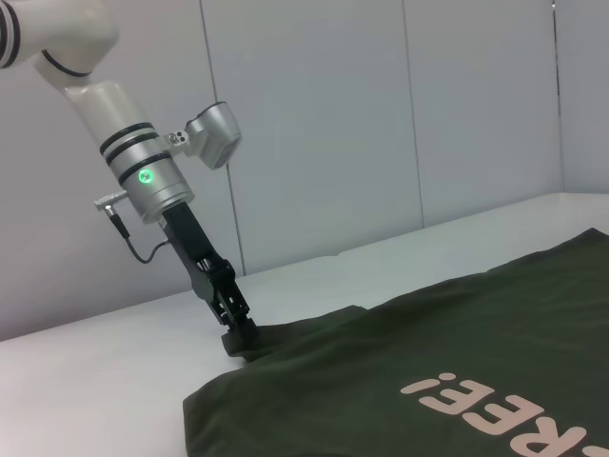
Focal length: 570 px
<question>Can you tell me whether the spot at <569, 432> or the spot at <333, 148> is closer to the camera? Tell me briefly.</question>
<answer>Should be the spot at <569, 432>.</answer>
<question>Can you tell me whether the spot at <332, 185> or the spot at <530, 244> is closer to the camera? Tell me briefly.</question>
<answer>Should be the spot at <530, 244>.</answer>
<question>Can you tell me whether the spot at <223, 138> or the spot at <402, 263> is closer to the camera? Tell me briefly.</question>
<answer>Should be the spot at <223, 138>.</answer>
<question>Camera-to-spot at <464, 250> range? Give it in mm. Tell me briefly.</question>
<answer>Close to 900 millimetres.</answer>
